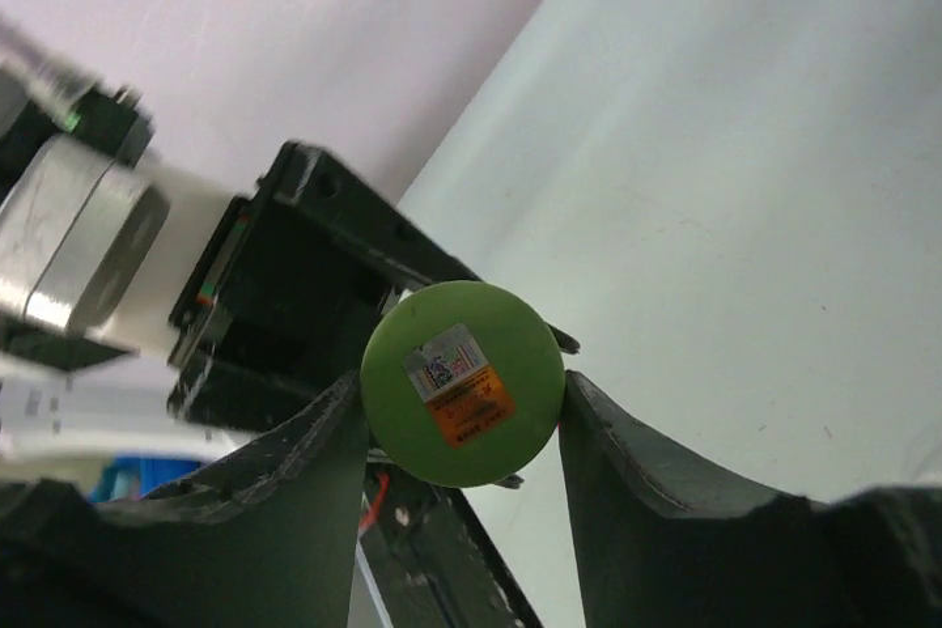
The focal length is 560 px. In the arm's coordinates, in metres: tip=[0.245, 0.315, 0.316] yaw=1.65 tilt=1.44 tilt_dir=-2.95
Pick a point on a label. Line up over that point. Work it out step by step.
Label: pixel (457, 382)
Going straight down, the gripper lands at: (778, 524)
Error right in the picture ≈ 0.012 m, ignoring height (the point only appears left of the landing spot because of the viewpoint)
Error up in the picture ≈ -0.009 m, ignoring height (the point only appears above the landing spot because of the viewpoint)
Picture right, in the arm's axes = (cos(yaw), sin(yaw)) = (cos(1.65), sin(1.65)) = (-0.079, 0.997)
Picture up, in the arm's axes = (-sin(yaw), cos(yaw)) = (-0.997, -0.079)
Move = error right * picture right + error up * picture up = 0.012 * (-0.079, 0.997) + (-0.009) * (-0.997, -0.079) = (0.008, 0.013) m
Target = tip + move = (0.245, 0.315) + (0.008, 0.013) = (0.253, 0.328) m
Length of the move = sqrt(0.008^2 + 0.013^2) = 0.015 m
Already lined up (within 0.02 m)? 0.015 < 0.02, so yes
